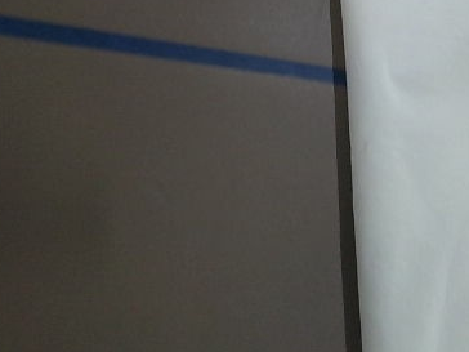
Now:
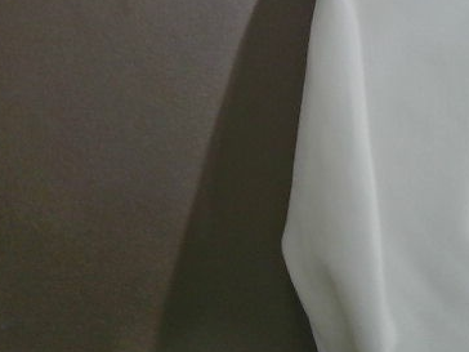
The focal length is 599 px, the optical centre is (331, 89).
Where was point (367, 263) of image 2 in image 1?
out of view
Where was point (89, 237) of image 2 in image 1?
out of view
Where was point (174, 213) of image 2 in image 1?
out of view
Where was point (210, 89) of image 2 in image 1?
out of view
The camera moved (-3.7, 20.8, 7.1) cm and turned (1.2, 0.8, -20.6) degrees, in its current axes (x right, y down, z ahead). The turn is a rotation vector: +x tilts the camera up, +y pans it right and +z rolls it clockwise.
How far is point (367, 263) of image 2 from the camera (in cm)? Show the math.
Same point in image 1: out of view, so can't triangulate
Depth by eye: about 16.4 cm
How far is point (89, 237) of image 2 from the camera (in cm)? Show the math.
Same point in image 1: out of view, so can't triangulate
Depth by eye: about 14.8 cm
